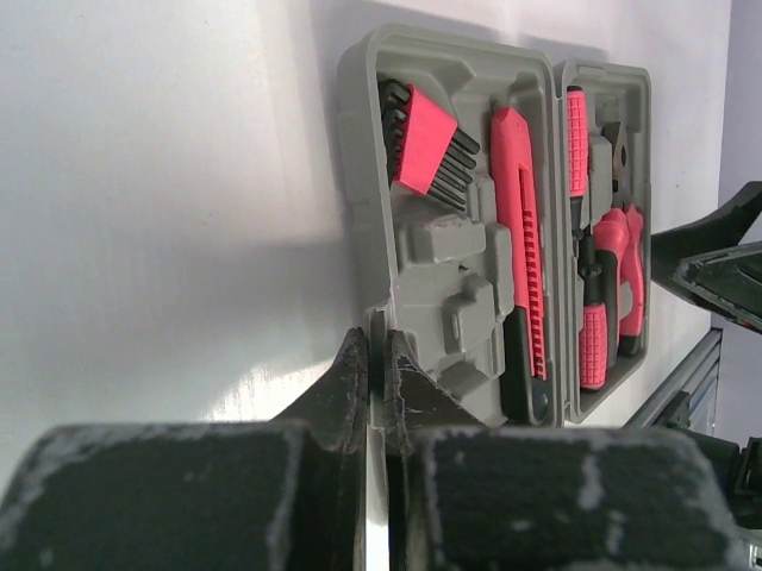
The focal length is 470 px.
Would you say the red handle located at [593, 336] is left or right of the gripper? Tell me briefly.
Easy: right.
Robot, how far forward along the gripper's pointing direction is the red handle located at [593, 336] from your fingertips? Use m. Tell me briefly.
0.068 meters in the pointing direction.
